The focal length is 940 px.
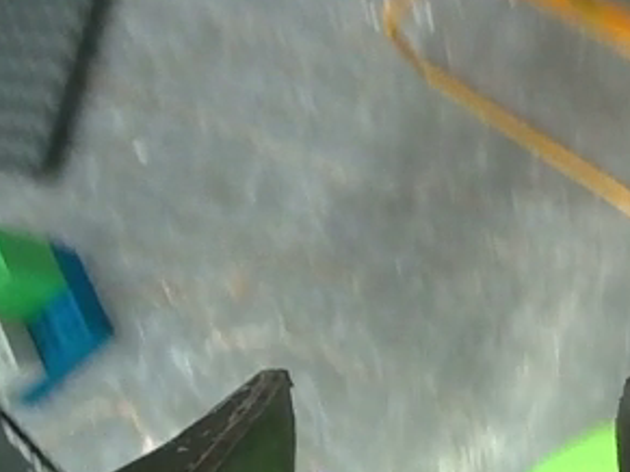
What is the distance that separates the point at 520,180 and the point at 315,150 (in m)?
0.112

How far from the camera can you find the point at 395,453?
0.414m

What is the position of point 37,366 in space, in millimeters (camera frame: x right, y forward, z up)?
(-138, 503, -68)

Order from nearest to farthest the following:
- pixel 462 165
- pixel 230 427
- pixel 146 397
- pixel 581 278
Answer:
1. pixel 230 427
2. pixel 581 278
3. pixel 462 165
4. pixel 146 397

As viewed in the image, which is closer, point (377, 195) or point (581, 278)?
point (581, 278)

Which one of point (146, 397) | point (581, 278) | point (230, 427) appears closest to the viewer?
point (230, 427)

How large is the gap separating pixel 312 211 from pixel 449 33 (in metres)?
0.109

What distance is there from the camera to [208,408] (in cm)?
47.3

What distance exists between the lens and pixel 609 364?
0.373 m

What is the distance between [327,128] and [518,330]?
14.7cm

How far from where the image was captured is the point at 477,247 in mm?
417

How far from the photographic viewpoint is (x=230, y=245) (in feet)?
1.607

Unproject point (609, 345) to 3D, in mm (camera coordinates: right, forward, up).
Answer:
(123, 375, -45)

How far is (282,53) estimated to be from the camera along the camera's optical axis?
0.503m

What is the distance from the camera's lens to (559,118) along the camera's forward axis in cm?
41.1

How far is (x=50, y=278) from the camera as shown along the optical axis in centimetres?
50.9

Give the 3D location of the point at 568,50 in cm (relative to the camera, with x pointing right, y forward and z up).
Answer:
(11.5, 41.6, 8.4)

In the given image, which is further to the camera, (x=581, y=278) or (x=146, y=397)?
(x=146, y=397)

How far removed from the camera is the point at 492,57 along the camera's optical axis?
0.436 meters

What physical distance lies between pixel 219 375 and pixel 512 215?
0.167 m

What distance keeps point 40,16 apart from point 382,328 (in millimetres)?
293

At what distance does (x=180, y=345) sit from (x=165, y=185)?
89 millimetres

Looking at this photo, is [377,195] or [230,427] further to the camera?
[377,195]
